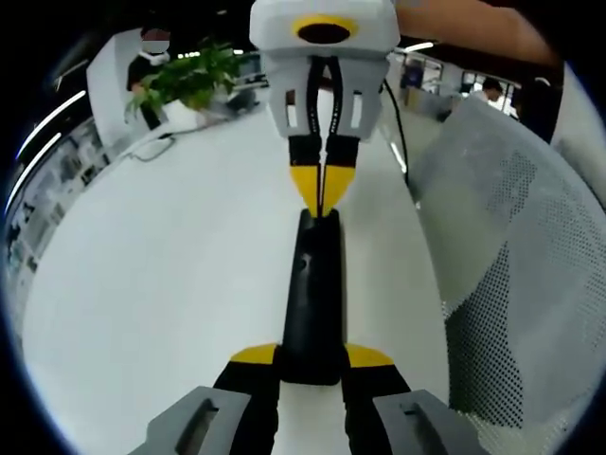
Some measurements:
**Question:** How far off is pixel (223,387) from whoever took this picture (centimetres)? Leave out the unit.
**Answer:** 6.2

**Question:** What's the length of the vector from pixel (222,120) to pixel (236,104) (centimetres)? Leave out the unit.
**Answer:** 8.4

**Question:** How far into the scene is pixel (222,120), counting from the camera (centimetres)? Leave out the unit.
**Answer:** 48.5

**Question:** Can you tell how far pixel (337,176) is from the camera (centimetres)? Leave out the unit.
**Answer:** 14.2

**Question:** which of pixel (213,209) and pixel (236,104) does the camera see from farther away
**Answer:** pixel (236,104)

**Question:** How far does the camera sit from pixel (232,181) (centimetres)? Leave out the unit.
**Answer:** 25.8

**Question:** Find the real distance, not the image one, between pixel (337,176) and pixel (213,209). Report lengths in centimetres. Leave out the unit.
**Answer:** 16.1

